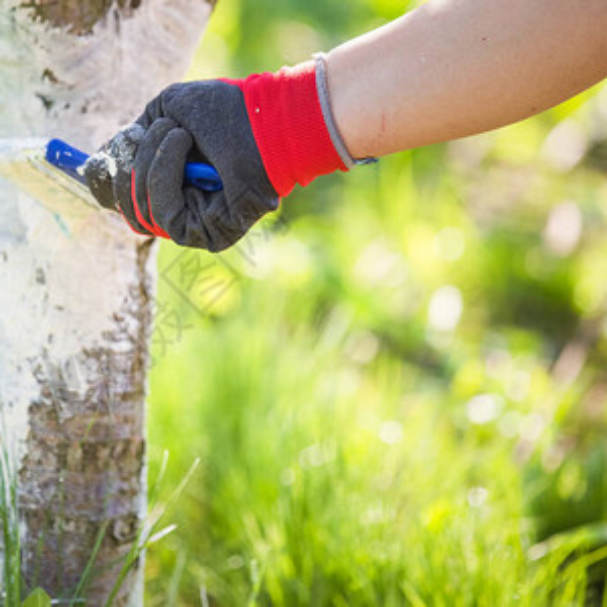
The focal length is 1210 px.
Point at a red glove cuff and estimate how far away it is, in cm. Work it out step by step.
Location: (290, 126)
Opposite edges: (272, 73), (308, 183)
Apparent span = sqrt((308 - 272)**2 + (183 - 73)**2) = 116 px
True span ~ 7.2 cm
Depth = focal length * true span / apparent span = 1210 * 7.2 / 116 = 75.1 cm
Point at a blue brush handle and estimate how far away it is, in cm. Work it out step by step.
Location: (77, 160)
Opposite edges: (45, 154), (219, 179)
Apparent span = sqrt((219 - 45)**2 + (179 - 154)**2) = 176 px
True span ~ 11.6 cm
Depth = focal length * true span / apparent span = 1210 * 11.6 / 176 = 79.8 cm
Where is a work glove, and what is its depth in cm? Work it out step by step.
Location: (227, 140)
Opposite edges: (100, 201), (328, 112)
Apparent span = sqrt((328 - 100)**2 + (201 - 112)**2) = 245 px
True span ~ 15.4 cm
Depth = focal length * true span / apparent span = 1210 * 15.4 / 245 = 76.1 cm
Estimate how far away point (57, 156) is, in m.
0.799
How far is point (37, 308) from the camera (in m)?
0.857
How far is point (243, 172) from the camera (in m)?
0.751
